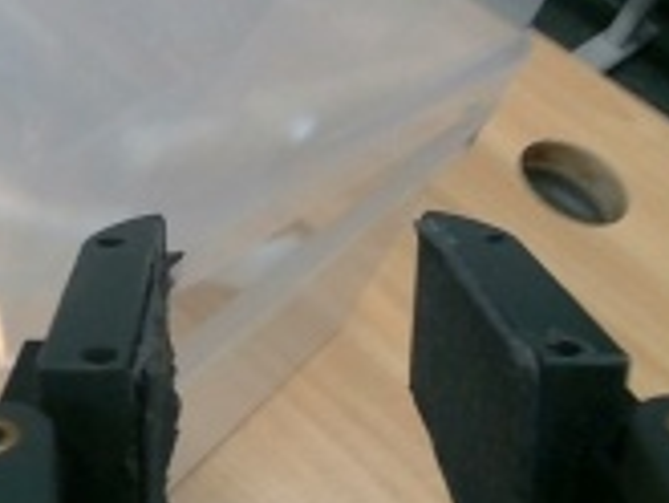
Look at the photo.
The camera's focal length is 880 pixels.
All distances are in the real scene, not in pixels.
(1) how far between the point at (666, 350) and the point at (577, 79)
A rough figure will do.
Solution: 0.16 m
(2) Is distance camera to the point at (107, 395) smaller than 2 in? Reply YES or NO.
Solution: NO
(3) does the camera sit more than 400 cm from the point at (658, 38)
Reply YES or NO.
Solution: NO
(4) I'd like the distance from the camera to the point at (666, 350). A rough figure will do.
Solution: 0.35 m
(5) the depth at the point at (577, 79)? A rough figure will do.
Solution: 0.45 m
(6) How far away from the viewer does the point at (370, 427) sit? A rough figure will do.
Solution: 0.28 m
